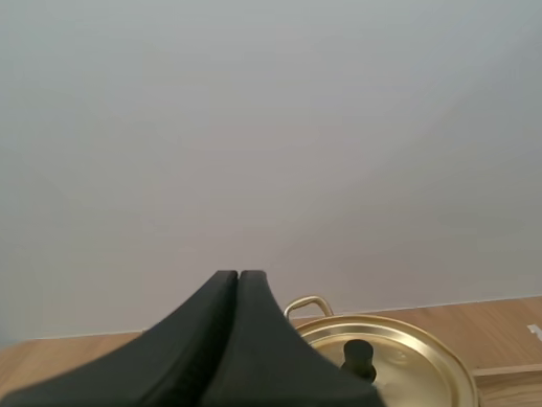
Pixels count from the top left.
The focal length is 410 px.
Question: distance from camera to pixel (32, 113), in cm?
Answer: 44.6

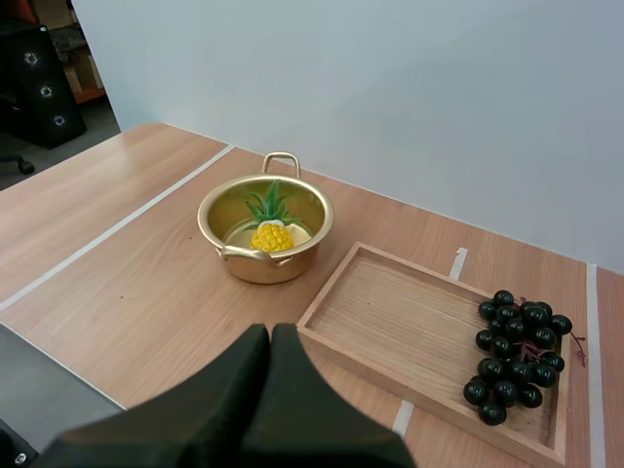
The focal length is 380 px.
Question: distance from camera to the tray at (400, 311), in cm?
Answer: 43.5

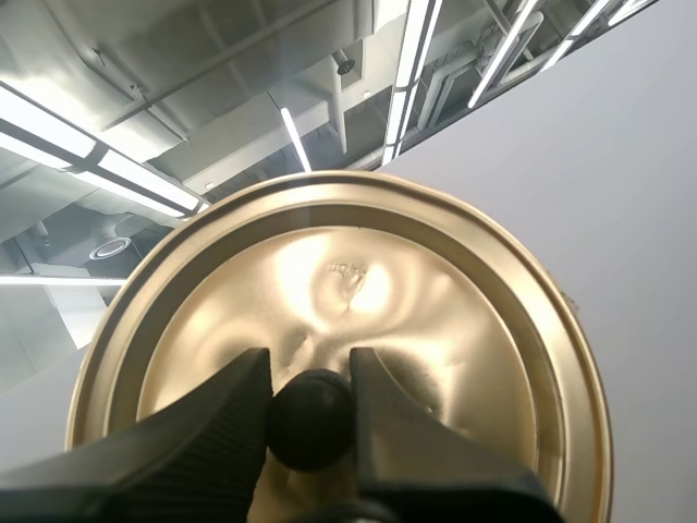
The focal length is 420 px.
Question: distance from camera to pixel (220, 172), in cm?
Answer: 317.0

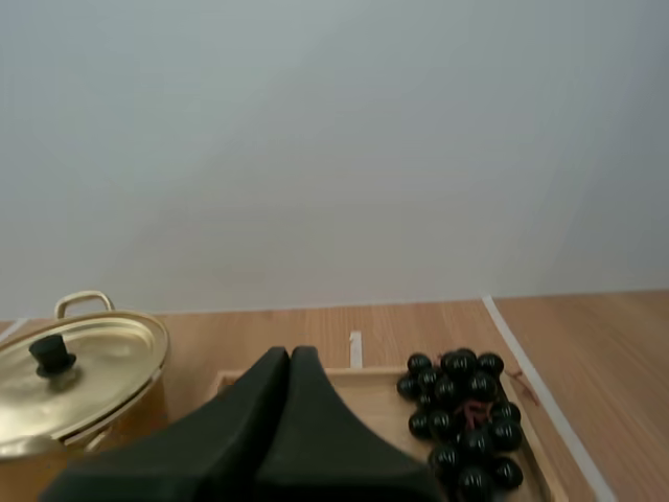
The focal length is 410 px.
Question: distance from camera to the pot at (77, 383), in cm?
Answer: 30.3

